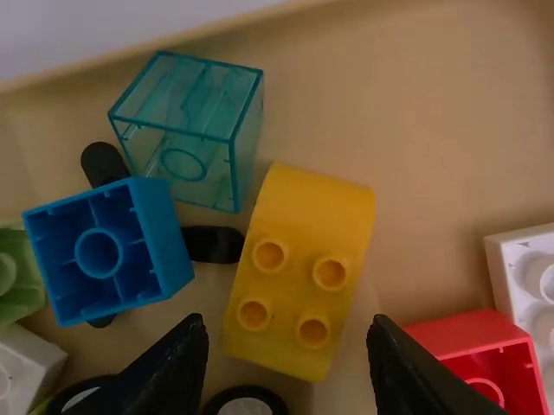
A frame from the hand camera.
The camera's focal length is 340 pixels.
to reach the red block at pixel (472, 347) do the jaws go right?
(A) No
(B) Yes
B

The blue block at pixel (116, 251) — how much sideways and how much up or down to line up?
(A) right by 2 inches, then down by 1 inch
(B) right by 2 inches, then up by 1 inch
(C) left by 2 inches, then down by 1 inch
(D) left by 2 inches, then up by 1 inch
D

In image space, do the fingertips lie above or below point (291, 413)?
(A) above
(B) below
A

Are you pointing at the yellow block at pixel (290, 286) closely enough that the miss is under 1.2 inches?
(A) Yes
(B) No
A

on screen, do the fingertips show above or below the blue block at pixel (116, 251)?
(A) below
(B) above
A

